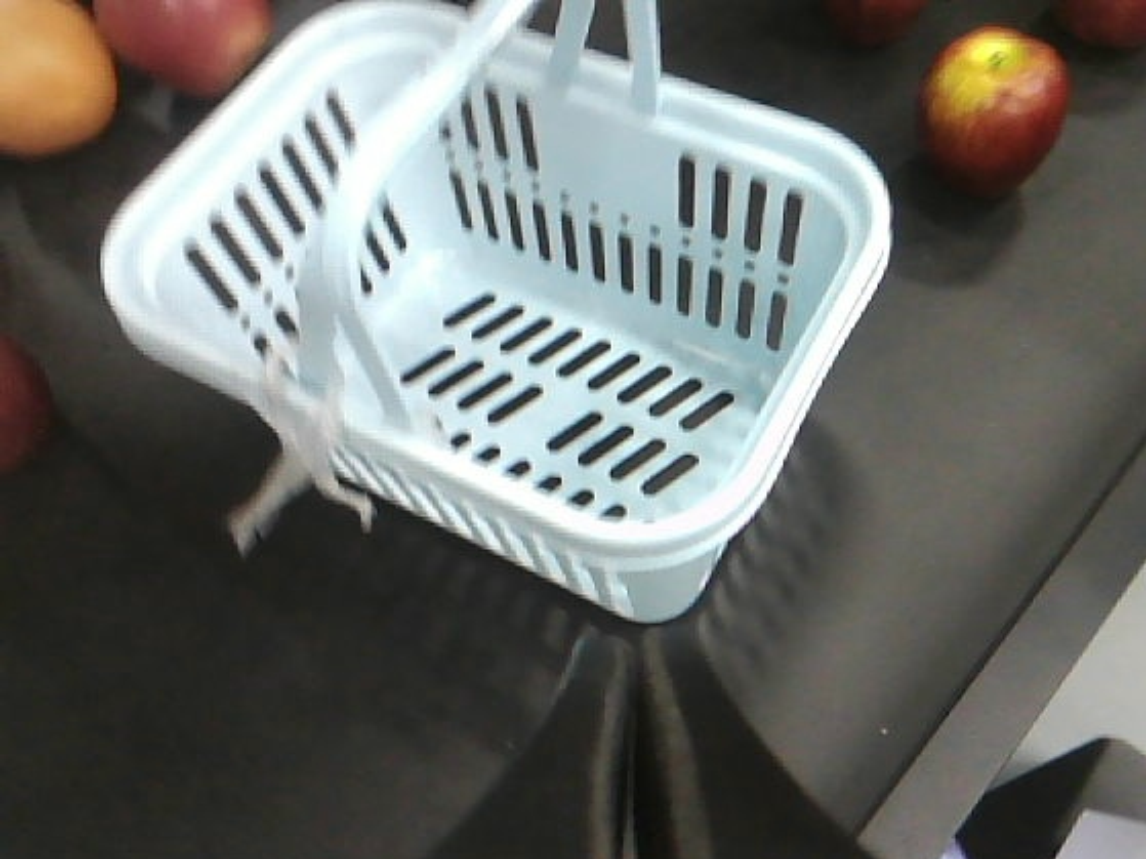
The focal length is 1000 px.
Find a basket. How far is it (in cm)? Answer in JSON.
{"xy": [677, 556], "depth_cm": 32.6}
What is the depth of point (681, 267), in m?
0.48
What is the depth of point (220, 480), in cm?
50.6
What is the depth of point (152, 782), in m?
0.44
